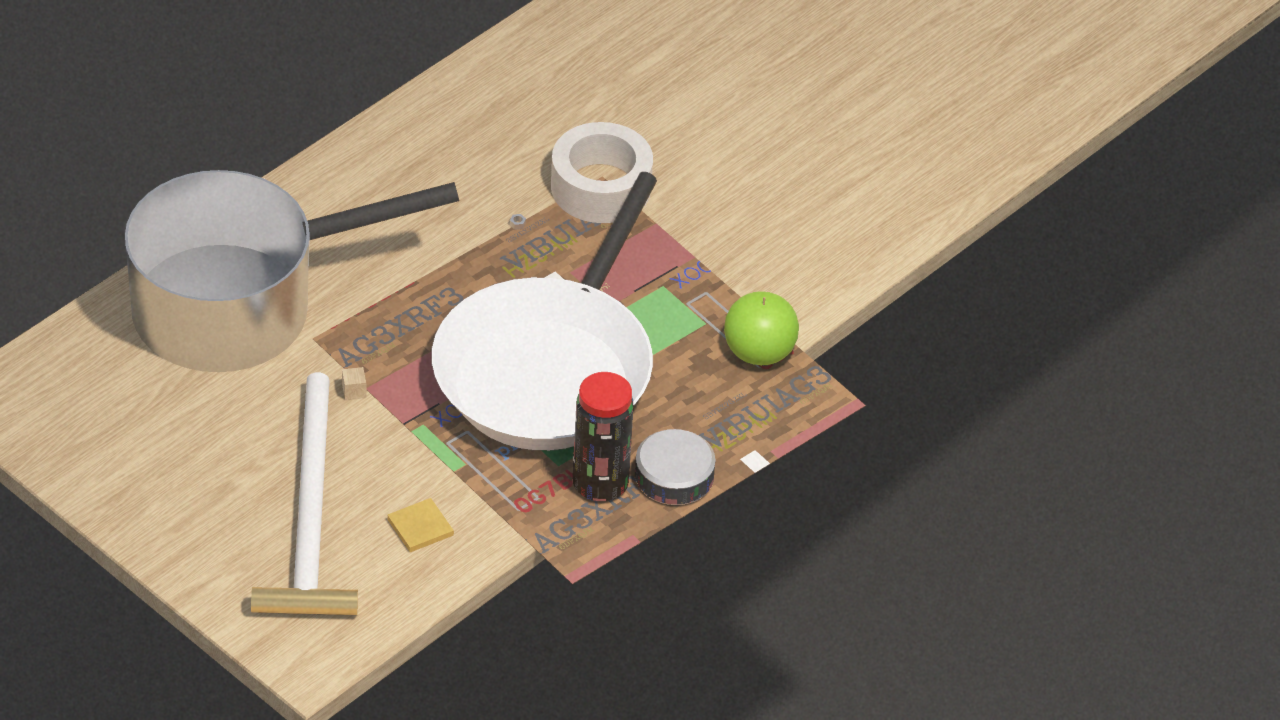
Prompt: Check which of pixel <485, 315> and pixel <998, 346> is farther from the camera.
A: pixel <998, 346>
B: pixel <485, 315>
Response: A

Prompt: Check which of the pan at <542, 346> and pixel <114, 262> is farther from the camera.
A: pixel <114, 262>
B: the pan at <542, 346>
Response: A

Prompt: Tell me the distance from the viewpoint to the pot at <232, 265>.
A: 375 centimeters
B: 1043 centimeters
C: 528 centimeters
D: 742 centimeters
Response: C

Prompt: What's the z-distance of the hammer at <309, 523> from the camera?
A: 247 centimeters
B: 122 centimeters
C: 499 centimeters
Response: C

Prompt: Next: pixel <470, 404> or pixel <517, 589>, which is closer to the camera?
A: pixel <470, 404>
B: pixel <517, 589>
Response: A

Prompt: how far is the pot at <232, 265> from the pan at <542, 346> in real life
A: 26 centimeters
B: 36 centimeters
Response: B

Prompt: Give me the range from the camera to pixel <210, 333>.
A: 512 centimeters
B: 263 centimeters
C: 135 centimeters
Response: A

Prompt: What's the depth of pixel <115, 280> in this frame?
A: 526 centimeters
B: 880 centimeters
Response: A

